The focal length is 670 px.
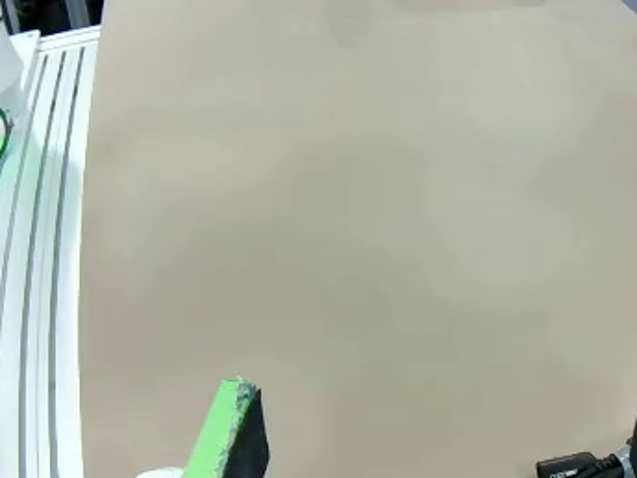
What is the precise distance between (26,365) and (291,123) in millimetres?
323

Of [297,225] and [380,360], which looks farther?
[297,225]

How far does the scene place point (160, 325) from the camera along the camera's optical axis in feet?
1.36

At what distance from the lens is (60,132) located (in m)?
0.81

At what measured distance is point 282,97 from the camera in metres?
0.58

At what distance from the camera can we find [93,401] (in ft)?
1.24

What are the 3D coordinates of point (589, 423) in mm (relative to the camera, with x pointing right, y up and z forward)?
(151, -106, 348)

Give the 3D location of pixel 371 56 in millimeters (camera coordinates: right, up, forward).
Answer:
(48, 174, 623)

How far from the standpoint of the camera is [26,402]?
0.54m

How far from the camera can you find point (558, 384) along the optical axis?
0.37 meters

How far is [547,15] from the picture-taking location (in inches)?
26.84

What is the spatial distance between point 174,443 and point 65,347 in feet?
0.89

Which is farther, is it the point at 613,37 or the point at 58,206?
the point at 58,206

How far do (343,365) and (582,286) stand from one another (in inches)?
6.60

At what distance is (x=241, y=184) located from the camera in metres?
0.50

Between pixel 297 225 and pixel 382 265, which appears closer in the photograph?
pixel 382 265

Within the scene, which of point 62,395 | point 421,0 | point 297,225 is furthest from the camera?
point 421,0

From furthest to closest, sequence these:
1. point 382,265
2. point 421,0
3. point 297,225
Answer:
point 421,0 > point 297,225 > point 382,265

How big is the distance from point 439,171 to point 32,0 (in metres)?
2.27

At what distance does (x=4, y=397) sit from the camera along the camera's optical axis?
21.51 inches

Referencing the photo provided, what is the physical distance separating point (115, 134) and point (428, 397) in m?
0.35

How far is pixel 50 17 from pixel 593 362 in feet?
7.89

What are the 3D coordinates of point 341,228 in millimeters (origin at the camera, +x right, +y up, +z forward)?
(16, 7, 466)
